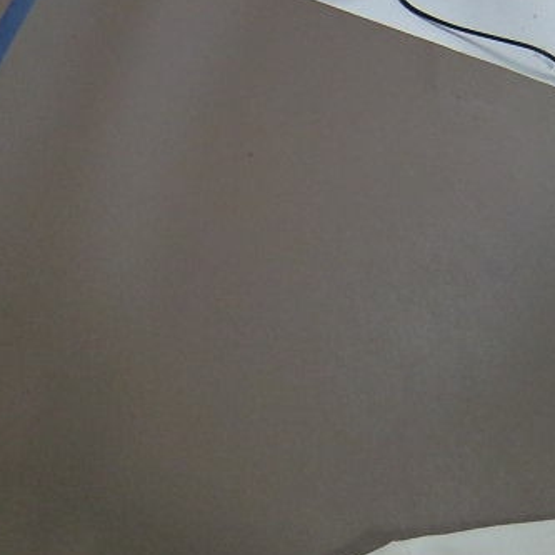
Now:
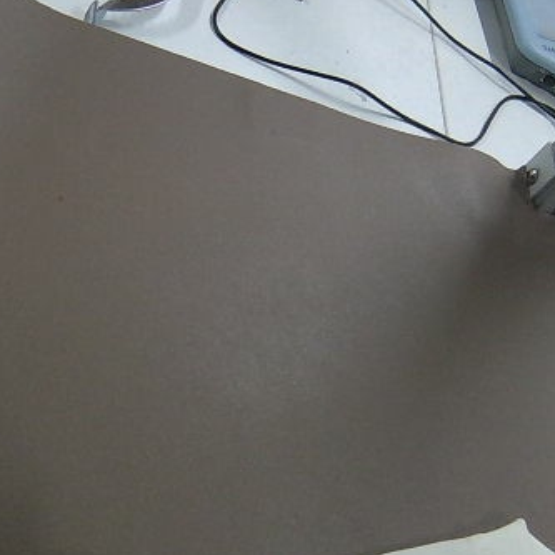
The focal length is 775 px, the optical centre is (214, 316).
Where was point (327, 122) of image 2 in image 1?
[515, 87]
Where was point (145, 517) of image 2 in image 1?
[319, 454]
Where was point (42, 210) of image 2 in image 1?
[233, 165]
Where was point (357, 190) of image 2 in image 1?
[543, 157]
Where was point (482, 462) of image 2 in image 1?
out of view
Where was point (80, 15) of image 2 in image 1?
out of view
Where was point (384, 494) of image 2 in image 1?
[553, 458]
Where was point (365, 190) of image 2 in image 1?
[552, 157]
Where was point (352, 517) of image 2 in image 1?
[519, 477]
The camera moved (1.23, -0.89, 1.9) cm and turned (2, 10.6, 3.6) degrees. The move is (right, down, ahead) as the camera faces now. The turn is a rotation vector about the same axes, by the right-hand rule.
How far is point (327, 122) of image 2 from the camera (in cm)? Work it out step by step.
Match in image 1: (515, 87)
Lens distortion: small
With the camera's turn undone = (515, 87) rotated by (-2, -10.6, -3.6) degrees = (344, 114)
Disparity in x = 344 - 327 = 17 px
Pixels from centre = 344 - 214 = 130 px
Depth = (focal length * move right - pixels from centre * move ahead) / disparity = (775 * 1.23 - 130 * 1.9) / 17 = (953.25 - 247) / 17 = 706.25 / 17 = 41.5 cm
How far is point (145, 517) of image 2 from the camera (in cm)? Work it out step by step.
Match in image 1: (319, 454)
Lens distortion: small
With the camera's turn undone = (319, 454) rotated by (-2, -10.6, -3.6) degrees = (185, 478)
Disparity in x = 185 - 145 = 40 px
Pixels from centre = 185 - 214 = -29 px
Depth = (focal length * move right - pixels from centre * move ahead) / disparity = (775 * 1.23 - (-29) * 1.9) / 40 = (953.25 - (-55.1)) / 40 = 1008.35 / 40 = 25.2 cm
